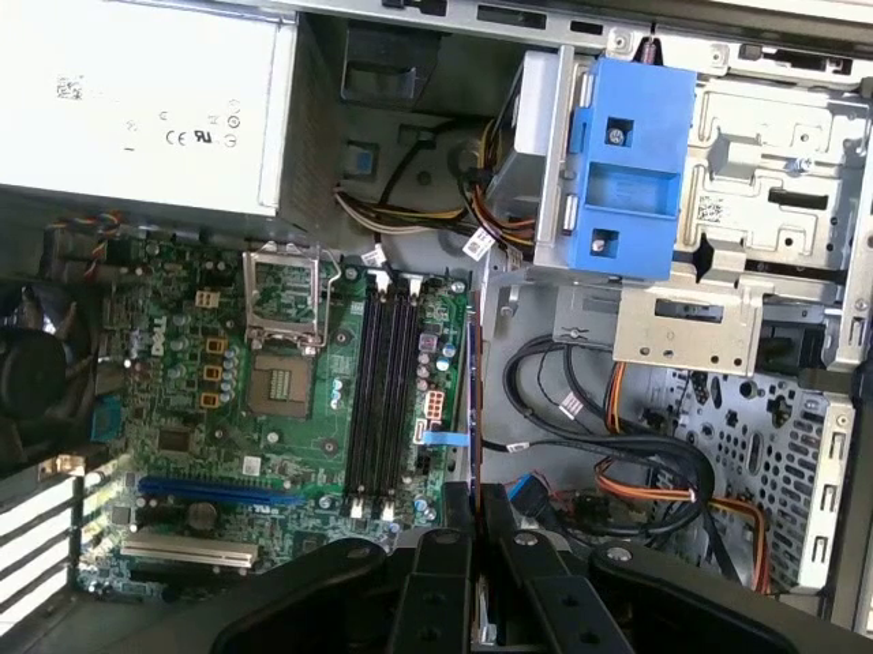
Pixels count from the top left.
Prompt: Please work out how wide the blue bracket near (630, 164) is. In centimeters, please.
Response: About 4.5 cm

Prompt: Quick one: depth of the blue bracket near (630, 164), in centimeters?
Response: About 20.9 cm

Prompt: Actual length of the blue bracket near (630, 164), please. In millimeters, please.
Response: About 82 mm

